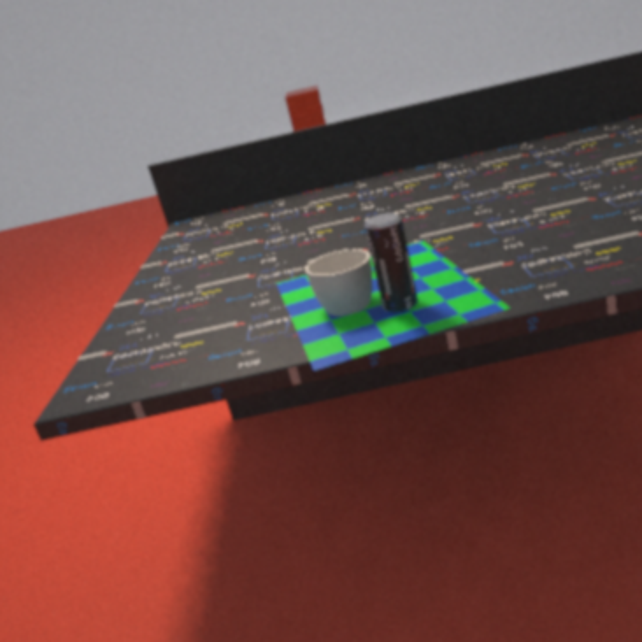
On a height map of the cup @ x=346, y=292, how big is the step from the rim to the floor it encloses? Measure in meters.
around 0.069 m
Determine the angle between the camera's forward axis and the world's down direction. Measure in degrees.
around 66°
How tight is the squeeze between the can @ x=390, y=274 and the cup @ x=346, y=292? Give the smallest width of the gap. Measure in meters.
around 0.014 m
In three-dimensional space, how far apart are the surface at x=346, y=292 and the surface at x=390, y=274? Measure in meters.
around 0.073 m
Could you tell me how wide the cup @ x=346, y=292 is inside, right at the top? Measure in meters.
around 0.091 m
